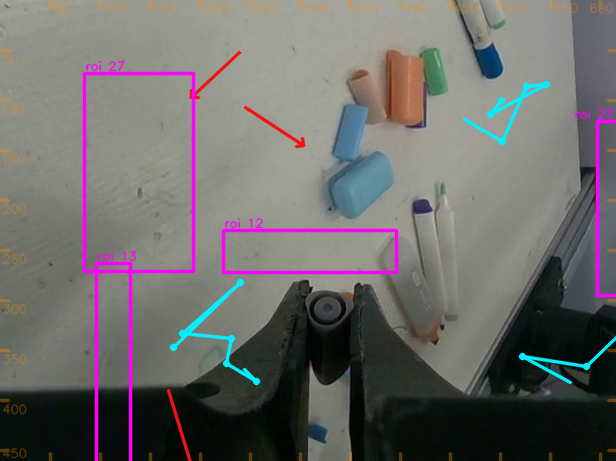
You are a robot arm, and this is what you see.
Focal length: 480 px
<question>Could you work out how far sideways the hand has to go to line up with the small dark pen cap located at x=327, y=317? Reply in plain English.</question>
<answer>I'd say 0.1 centimetres to the left.</answer>
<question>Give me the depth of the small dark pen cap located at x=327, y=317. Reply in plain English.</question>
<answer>It's roughly 11.5 centimetres from the lens.</answer>
